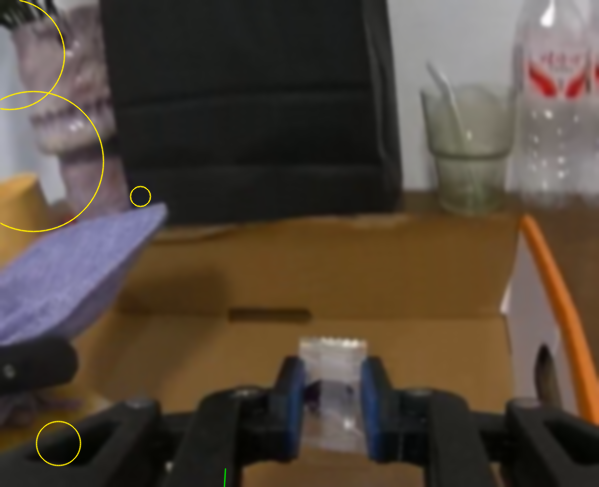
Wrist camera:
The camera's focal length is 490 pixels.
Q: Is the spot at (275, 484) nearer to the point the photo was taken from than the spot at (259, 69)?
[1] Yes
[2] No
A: [1]
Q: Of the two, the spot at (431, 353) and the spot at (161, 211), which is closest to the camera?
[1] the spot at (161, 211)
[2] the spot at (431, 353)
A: [1]
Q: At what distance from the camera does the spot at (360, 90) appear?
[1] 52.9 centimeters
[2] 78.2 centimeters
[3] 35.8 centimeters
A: [3]
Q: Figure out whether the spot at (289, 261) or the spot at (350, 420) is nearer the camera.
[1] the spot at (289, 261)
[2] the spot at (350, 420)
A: [2]
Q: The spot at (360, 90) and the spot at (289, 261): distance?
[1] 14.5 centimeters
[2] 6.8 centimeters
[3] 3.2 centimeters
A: [1]
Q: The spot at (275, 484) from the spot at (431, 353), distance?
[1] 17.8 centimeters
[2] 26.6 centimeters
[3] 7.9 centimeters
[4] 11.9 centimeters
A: [4]
